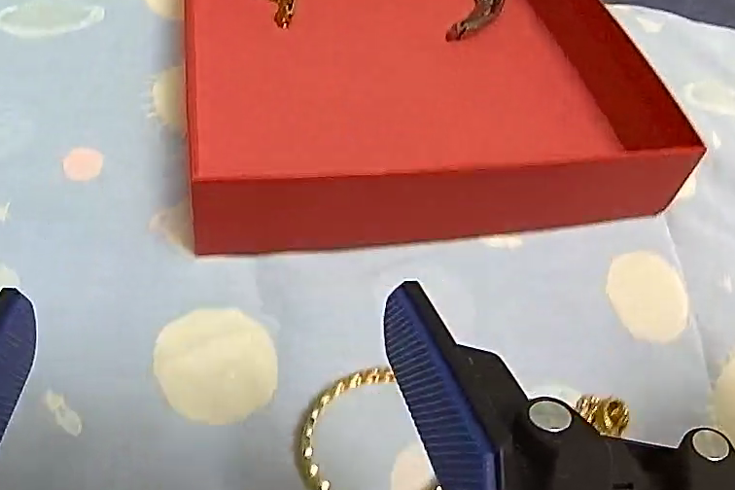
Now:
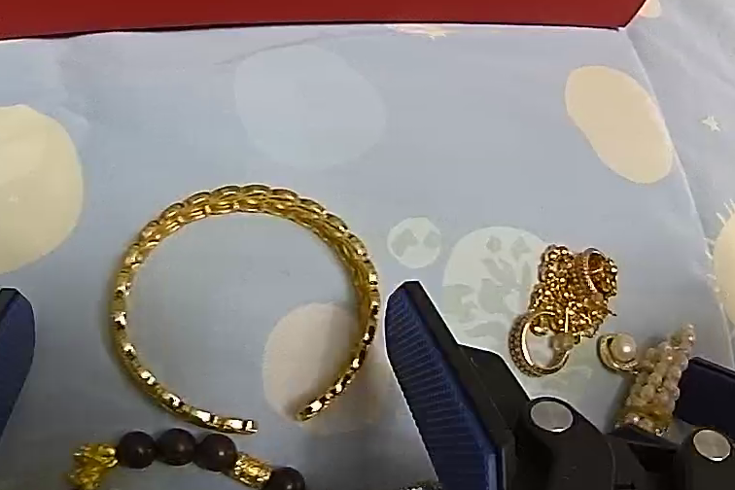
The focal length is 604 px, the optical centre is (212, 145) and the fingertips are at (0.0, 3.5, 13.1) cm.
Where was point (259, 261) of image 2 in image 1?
[391, 414]
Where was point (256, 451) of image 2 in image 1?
out of view
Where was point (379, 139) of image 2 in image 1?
[471, 329]
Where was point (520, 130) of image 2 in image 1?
[570, 313]
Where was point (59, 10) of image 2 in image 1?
[257, 243]
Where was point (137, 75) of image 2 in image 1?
[311, 290]
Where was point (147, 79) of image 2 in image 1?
[318, 293]
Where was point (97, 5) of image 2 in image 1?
[282, 236]
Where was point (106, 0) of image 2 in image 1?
[288, 233]
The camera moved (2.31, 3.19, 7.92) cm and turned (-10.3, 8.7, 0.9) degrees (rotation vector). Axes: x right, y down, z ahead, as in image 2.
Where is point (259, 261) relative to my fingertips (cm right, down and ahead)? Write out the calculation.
In image 1: (391, 414)
Lens distortion: too large to triangulate
Depth ≈ 13.7 cm
Right of the camera = (x - centre x) * depth / focal length = (259 - 212) * 13.7 / 604 = 1.1 cm
Down from the camera = (y - centre y) * depth / focal length = (261 - 145) * 13.7 / 604 = 2.6 cm
From the fingertips = (right, down, depth) - fingertips = (1.1, 2.6, 13.7) - (0.0, 3.5, 13.1) = (1.1, -0.9, 0.6) cm
Between the fingers? maybe
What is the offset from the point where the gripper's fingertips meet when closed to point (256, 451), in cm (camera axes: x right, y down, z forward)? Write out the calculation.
In image 1: out of view, so can't triangulate
Depth ≈ 11.3 cm
Right of the camera ≈ 0.9 cm
Down from the camera ≈ 6.3 cm
From the fingertips = (right, down, depth) - fingertips = (0.9, 6.3, 11.3) - (0.0, 3.5, 13.1) = (0.9, 2.8, -1.8) cm
Between the fingers? no
